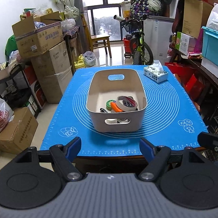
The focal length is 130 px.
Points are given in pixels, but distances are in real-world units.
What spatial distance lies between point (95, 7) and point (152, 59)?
2.187 m

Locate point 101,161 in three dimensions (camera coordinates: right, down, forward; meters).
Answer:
(-0.027, 0.181, 0.403)

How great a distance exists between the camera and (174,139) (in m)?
0.402

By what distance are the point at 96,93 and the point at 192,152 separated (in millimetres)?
536

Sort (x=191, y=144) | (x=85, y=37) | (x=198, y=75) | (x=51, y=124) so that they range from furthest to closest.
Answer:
(x=85, y=37) > (x=198, y=75) > (x=51, y=124) > (x=191, y=144)

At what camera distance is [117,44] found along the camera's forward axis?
10.118ft

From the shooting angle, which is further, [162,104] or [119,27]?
[119,27]

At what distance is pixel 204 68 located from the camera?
78.5cm

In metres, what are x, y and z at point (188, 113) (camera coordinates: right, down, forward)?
(0.356, 0.020, 0.483)

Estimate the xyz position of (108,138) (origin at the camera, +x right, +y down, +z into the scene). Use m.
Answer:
(-0.003, 0.105, 0.438)

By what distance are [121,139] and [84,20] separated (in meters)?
2.133

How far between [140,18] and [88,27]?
1764mm

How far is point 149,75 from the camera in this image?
2.328 ft

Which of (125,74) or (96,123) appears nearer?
(96,123)

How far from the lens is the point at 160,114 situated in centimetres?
49.8

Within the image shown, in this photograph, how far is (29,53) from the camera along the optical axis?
33.42 inches

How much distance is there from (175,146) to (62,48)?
1.316 meters

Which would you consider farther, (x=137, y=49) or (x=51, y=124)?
(x=137, y=49)

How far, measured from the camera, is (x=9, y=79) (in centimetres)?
78.8

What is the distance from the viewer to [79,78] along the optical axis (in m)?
0.788

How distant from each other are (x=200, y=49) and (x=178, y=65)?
351 millimetres

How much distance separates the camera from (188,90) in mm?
991

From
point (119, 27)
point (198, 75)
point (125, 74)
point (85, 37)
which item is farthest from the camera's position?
point (119, 27)
